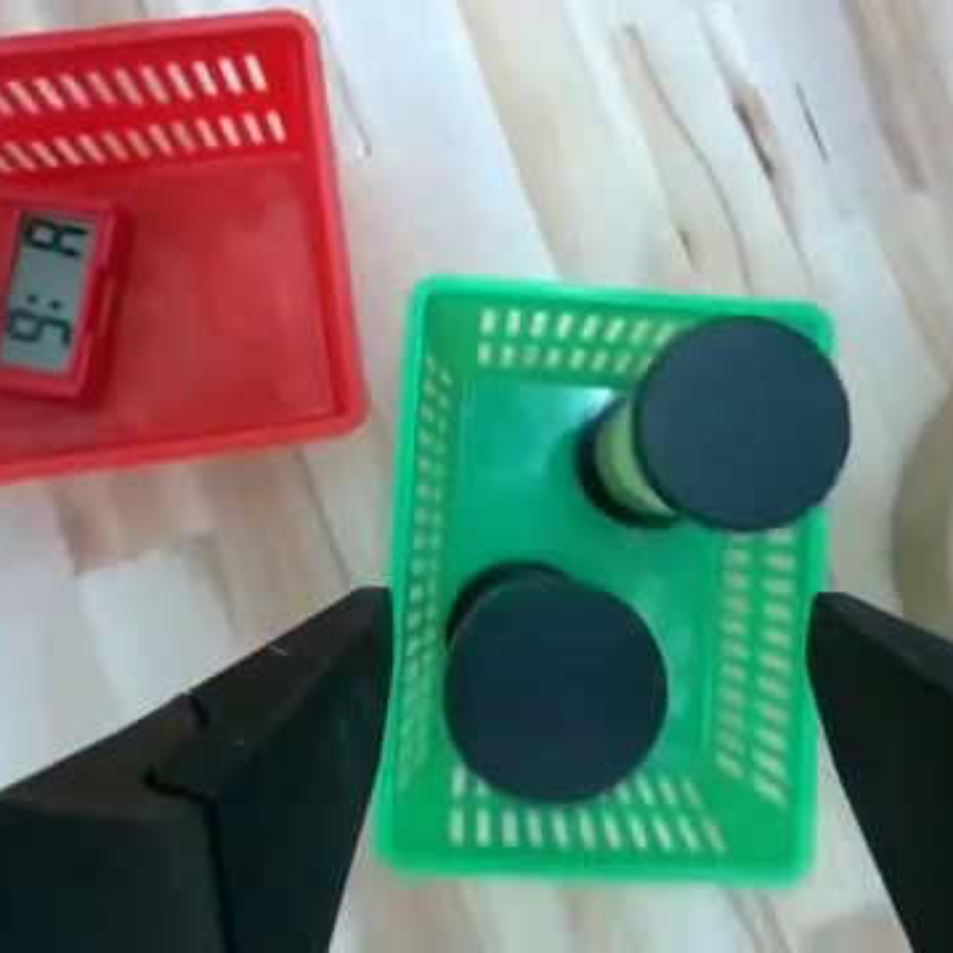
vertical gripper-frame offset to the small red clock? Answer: 3.5 cm up
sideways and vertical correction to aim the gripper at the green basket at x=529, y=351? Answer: 0.9 cm to the left, 0.2 cm up
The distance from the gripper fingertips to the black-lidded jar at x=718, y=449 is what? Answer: Around 8.4 cm
